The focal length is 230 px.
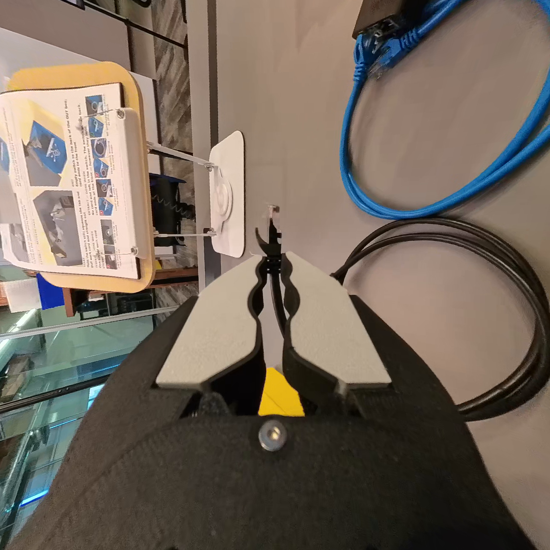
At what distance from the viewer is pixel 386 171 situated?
0.204 metres

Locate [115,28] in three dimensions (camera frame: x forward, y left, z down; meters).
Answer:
(3.667, 2.533, -3.917)

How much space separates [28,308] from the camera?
128.4 cm

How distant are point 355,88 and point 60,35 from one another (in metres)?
5.533

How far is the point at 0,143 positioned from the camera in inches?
15.49

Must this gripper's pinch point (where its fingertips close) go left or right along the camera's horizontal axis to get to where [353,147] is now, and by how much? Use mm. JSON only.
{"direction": "right", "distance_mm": 77}

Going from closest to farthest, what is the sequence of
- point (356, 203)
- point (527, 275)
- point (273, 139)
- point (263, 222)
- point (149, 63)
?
point (527, 275)
point (356, 203)
point (273, 139)
point (263, 222)
point (149, 63)

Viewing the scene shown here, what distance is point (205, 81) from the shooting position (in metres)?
0.515

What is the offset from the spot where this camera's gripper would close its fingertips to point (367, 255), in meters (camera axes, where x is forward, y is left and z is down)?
(0.084, -0.091, -0.009)

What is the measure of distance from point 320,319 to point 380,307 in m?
0.163

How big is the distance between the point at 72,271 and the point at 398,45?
535 mm

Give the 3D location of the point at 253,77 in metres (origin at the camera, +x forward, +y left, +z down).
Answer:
(0.356, 0.033, -0.305)

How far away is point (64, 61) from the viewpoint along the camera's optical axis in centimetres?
325.4

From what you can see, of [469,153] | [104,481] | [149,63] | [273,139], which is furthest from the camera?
[149,63]

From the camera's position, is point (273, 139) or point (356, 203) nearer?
point (356, 203)

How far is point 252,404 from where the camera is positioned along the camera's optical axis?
0.801ft

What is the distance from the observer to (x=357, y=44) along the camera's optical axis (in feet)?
0.628

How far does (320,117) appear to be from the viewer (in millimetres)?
258

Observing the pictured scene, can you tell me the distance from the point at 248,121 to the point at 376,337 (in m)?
0.417

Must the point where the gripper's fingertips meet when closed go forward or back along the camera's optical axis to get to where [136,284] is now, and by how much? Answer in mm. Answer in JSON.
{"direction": "forward", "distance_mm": 252}

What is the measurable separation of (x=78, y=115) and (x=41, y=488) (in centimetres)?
716.9

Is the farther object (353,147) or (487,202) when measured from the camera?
(353,147)

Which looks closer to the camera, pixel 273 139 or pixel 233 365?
pixel 233 365

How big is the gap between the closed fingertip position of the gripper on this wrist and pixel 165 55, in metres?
4.745

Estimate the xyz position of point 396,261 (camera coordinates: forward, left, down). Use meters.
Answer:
(0.204, -0.107, -0.012)

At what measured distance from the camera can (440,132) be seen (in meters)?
0.168

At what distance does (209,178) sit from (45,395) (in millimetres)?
1759
